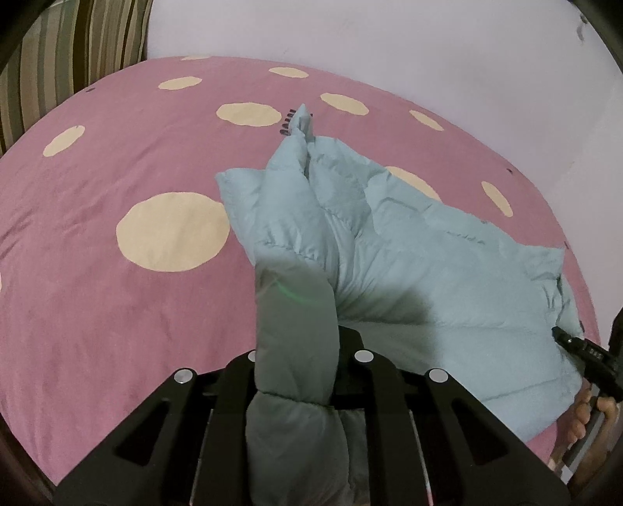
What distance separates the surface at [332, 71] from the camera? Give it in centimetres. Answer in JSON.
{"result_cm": 61.0}
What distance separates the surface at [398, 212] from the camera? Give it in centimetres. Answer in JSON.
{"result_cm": 19.3}
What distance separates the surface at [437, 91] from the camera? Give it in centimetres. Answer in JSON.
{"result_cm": 57.8}
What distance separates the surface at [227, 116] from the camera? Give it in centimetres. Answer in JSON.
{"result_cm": 31.6}
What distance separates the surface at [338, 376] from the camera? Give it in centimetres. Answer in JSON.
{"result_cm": 7.3}
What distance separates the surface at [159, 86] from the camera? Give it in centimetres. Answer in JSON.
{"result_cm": 36.4}
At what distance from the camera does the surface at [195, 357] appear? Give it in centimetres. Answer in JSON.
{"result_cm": 12.8}
